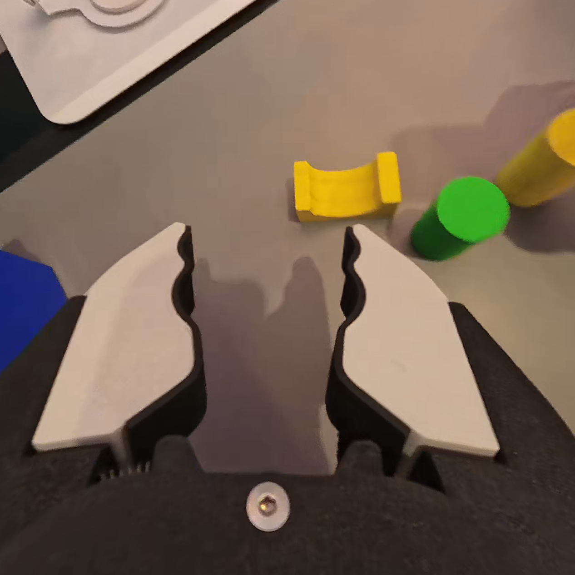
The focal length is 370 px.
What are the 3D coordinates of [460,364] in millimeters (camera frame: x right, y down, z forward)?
(35, 15, 79)

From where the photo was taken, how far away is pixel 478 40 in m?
0.237

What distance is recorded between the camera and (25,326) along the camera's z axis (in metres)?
0.196

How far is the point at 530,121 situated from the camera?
0.753ft

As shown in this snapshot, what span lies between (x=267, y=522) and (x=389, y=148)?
233 millimetres

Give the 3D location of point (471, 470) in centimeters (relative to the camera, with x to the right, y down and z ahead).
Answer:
(2.9, 2.8, 6.3)

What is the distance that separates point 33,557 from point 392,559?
0.044 metres

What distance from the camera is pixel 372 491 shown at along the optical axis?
55 millimetres

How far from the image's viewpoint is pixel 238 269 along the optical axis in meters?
0.245

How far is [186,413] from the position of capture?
0.074 meters

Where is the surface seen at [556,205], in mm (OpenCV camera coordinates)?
(161, -53, 225)

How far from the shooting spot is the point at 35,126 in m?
0.273

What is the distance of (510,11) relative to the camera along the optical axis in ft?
0.774

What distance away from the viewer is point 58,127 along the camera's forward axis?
0.889 feet

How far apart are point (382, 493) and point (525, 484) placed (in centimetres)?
2.4

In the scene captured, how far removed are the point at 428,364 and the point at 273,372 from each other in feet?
0.547
